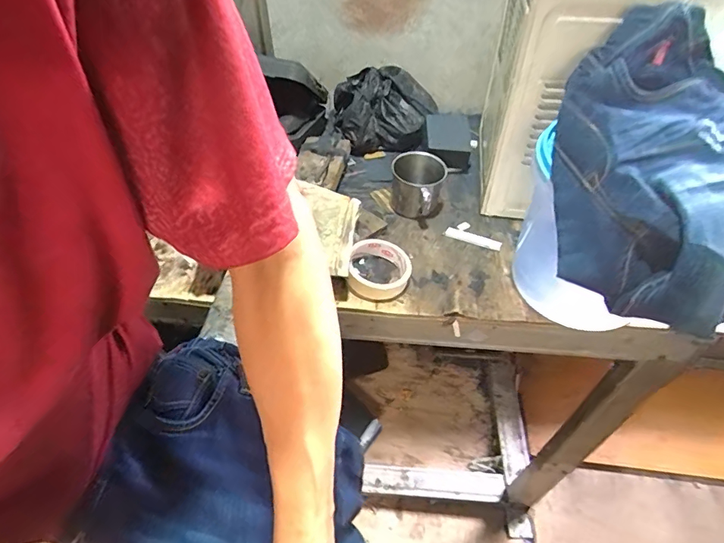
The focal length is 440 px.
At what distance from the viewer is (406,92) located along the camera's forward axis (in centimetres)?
81.9

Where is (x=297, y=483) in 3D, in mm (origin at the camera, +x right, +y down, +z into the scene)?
(-47, 155, 322)

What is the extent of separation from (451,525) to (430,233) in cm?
87.6

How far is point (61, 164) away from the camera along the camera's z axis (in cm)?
19.9

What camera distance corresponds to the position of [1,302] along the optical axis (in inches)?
8.72

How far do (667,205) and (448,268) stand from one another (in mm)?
303

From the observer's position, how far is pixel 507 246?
0.673 m

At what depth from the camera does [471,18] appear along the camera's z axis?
882mm

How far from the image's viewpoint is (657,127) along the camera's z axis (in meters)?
0.416

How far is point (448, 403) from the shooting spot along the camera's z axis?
1.380 m

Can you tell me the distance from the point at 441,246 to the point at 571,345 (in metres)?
0.228

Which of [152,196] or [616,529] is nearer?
[152,196]

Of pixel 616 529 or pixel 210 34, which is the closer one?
pixel 210 34

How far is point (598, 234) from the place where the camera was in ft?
1.327

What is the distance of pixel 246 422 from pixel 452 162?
55.8 centimetres

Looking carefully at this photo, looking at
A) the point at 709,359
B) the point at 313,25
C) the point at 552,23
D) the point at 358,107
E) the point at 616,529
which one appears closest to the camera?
the point at 552,23

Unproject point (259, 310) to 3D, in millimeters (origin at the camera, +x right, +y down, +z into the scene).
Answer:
(-74, 28, 316)

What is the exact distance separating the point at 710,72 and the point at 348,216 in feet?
1.408

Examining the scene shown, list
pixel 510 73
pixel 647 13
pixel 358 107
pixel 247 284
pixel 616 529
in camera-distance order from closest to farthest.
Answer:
1. pixel 247 284
2. pixel 647 13
3. pixel 510 73
4. pixel 358 107
5. pixel 616 529

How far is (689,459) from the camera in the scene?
1292 millimetres

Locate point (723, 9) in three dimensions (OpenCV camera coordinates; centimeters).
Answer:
(39.6, -28.7, 49.6)

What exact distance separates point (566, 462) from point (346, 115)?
835mm

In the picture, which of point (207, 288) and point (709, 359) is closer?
point (207, 288)
